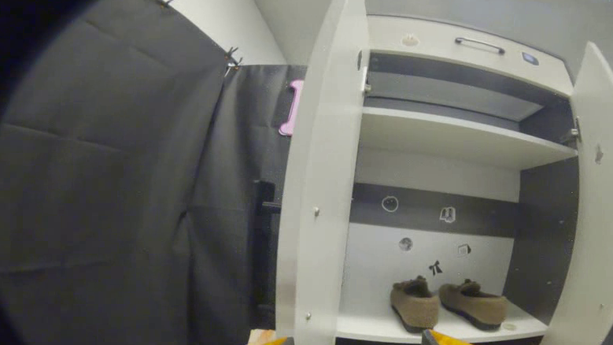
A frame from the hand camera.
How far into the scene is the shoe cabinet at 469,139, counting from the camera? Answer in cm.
44.5 centimeters

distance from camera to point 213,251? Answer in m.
1.056 meters

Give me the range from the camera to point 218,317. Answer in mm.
969 millimeters

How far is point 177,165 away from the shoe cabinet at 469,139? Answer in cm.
108.8 centimeters

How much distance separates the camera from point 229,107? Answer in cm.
127.7 centimeters

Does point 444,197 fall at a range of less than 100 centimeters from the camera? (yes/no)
yes

